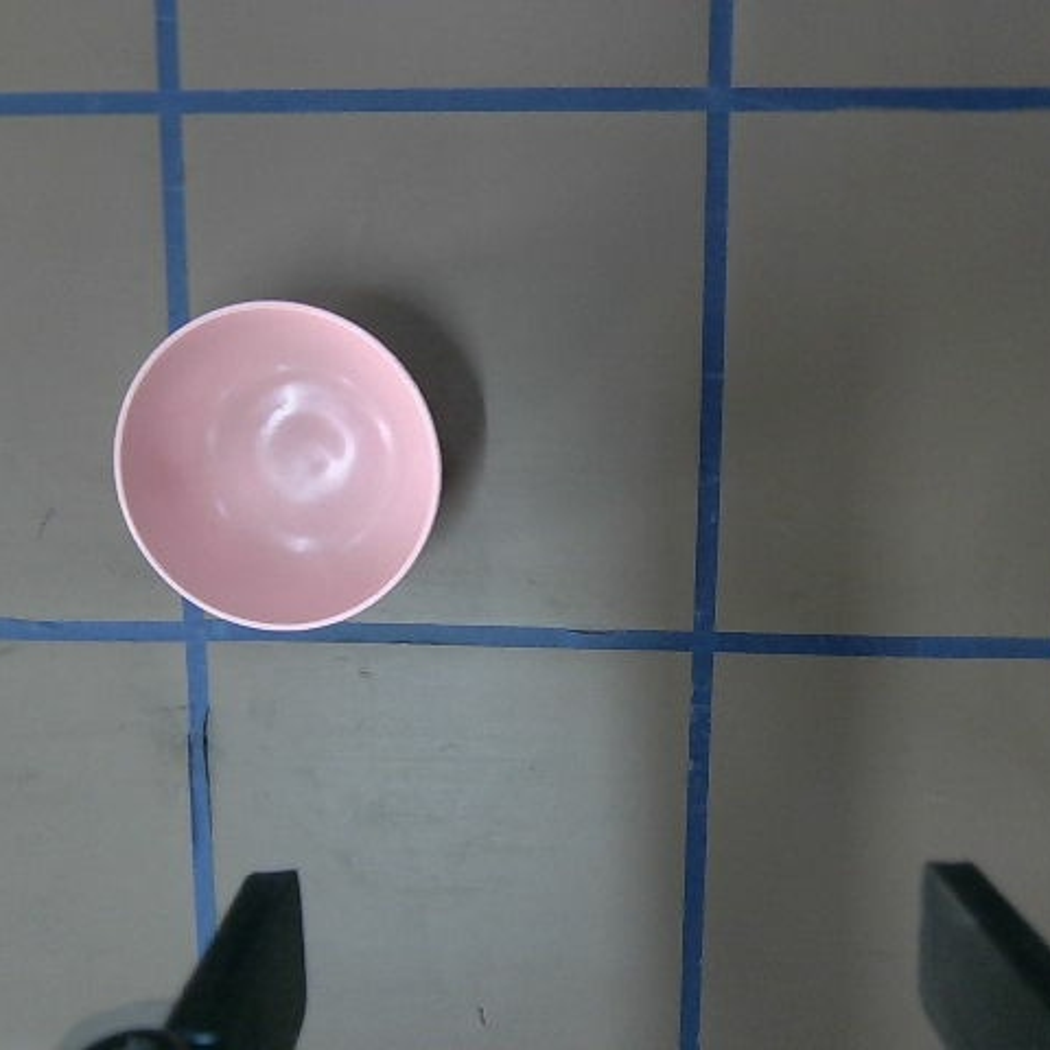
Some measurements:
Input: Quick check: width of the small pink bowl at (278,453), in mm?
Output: 136 mm
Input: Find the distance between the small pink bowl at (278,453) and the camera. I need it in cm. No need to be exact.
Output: 46 cm
